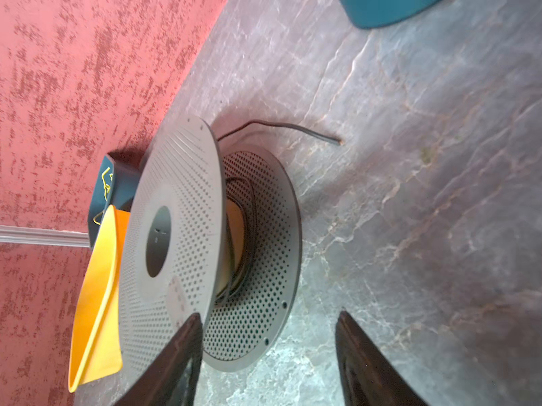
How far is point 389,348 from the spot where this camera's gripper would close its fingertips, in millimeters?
67

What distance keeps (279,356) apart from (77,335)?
0.441 m

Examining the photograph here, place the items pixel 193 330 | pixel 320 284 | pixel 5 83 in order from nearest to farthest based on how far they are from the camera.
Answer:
pixel 193 330
pixel 320 284
pixel 5 83

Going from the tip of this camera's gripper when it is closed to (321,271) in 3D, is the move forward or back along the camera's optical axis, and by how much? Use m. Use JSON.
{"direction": "forward", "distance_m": 0.053}

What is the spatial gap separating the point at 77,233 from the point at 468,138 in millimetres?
1037

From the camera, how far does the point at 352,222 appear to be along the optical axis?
14.0cm

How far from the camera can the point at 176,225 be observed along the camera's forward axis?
0.161m

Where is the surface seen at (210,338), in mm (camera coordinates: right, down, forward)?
(-58, 122, 222)

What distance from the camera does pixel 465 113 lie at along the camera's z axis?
109 millimetres

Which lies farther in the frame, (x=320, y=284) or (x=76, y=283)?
(x=76, y=283)

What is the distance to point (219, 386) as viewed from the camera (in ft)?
0.655

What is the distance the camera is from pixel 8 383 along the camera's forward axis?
1.865ft

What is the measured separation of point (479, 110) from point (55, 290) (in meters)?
1.019

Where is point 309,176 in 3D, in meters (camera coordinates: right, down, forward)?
(0.028, -0.018, 0.169)

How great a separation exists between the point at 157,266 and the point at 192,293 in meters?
0.084

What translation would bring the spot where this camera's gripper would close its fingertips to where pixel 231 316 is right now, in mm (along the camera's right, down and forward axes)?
(-32, 46, 109)

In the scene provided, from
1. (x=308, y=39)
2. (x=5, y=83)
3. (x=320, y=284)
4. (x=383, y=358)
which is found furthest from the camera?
(x=5, y=83)

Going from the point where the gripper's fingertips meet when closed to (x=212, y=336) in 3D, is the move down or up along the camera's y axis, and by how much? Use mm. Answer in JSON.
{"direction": "down", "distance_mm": 72}

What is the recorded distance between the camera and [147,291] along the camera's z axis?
178 mm

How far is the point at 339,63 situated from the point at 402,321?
0.526 ft

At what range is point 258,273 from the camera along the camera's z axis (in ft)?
0.617

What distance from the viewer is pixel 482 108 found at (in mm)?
105

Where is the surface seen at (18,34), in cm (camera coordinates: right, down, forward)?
(-37.9, -23.8, 32.7)

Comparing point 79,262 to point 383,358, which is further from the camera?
point 79,262

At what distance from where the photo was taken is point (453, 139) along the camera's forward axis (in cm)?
11.1

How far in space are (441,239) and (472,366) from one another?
0.047m

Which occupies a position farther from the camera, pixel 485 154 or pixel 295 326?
pixel 295 326
